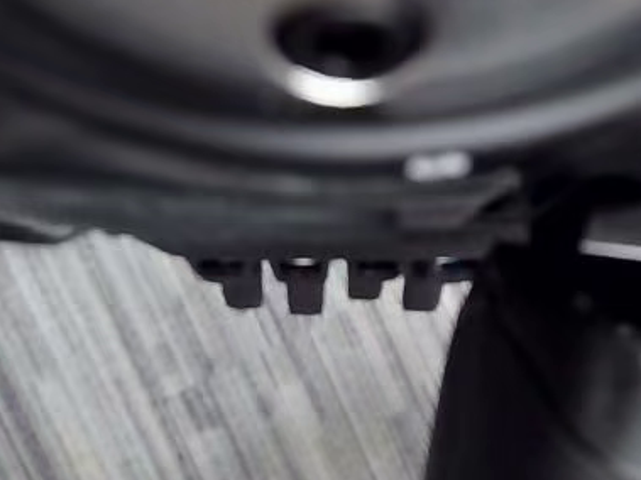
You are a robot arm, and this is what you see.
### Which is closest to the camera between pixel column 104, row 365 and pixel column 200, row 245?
Pixel column 200, row 245.

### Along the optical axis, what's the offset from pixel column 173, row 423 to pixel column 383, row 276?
-44.5cm.

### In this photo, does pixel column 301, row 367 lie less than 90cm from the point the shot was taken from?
Yes.

